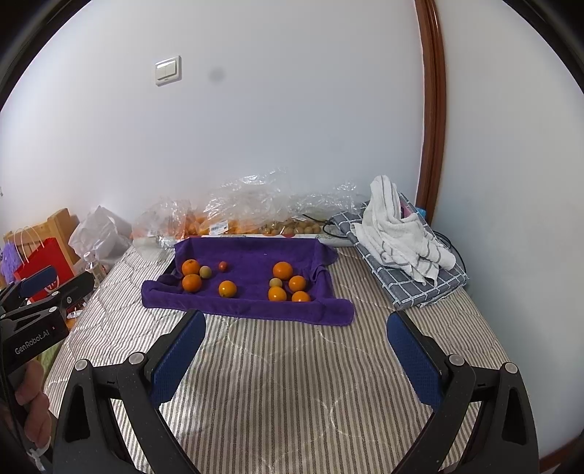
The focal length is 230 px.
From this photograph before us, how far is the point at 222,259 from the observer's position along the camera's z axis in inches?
20.15

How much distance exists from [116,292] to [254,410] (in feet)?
1.40

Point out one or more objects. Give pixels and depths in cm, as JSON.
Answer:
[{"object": "purple towel", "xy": [252, 292], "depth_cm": 42.1}, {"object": "striped bed", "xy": [292, 383], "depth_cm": 27.0}]

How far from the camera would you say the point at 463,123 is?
1.370 ft

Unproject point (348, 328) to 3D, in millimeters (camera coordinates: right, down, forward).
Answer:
(87, 133, 350)

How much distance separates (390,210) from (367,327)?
25.0cm

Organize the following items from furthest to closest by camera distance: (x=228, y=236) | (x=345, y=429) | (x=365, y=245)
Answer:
(x=228, y=236), (x=365, y=245), (x=345, y=429)

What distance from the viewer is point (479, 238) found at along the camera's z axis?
1.422 feet

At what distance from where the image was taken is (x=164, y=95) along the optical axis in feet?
1.55

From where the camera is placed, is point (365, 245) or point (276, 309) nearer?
point (276, 309)

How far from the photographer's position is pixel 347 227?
53.0cm

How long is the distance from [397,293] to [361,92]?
54.1 cm

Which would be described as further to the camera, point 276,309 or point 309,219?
point 309,219

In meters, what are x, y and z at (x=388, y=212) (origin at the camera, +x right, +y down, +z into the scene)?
(0.197, -0.077, 0.449)

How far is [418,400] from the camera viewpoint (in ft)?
0.74

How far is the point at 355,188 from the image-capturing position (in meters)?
0.57

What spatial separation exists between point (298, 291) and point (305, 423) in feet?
0.73

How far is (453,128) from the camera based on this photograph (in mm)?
463
